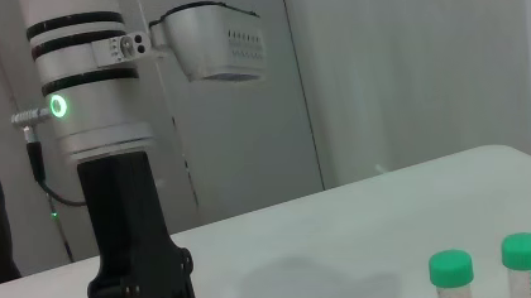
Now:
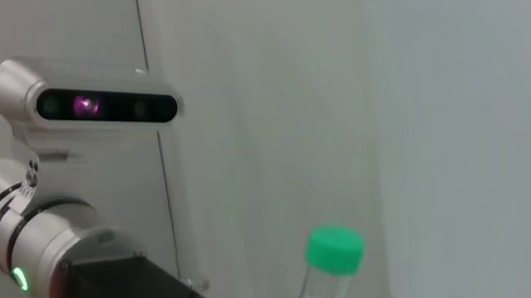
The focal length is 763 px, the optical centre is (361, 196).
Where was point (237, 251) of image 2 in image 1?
[353, 24]
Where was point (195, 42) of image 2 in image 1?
out of view
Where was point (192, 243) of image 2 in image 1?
[307, 18]
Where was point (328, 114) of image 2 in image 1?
out of view
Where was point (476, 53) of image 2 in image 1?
out of view
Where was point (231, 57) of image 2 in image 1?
out of view
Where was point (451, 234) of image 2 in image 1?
out of view
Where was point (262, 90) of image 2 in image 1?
out of view
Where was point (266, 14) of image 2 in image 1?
out of view
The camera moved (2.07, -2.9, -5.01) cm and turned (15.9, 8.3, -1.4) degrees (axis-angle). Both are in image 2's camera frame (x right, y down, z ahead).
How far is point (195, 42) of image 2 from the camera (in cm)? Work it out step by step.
Match in image 1: out of view, so can't triangulate
Depth: about 149.3 cm
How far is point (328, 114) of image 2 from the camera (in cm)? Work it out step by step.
Match in image 1: out of view, so can't triangulate
Depth: about 112.3 cm
